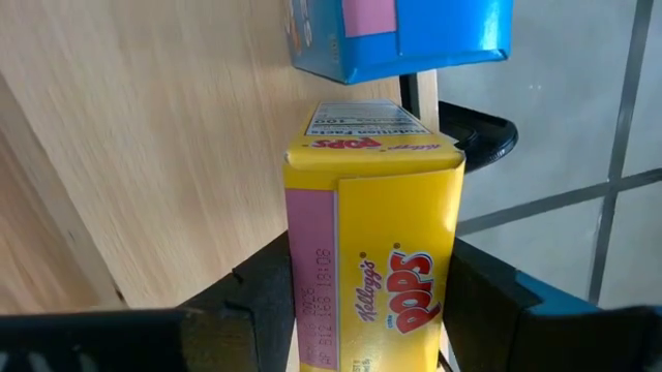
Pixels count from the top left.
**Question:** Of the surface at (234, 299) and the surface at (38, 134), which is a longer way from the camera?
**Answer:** the surface at (38, 134)

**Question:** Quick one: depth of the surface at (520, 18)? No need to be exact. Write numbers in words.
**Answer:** one hundred twelve centimetres

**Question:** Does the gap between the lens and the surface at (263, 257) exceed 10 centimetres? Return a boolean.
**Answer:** false

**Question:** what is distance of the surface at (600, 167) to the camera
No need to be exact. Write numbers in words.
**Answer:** one hundred forty-five centimetres

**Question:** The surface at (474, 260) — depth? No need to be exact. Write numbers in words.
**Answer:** eight centimetres

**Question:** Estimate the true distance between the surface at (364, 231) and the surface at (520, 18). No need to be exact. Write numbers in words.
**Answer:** one hundred thirty-four centimetres

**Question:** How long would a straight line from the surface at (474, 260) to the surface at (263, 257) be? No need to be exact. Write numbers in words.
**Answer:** five centimetres

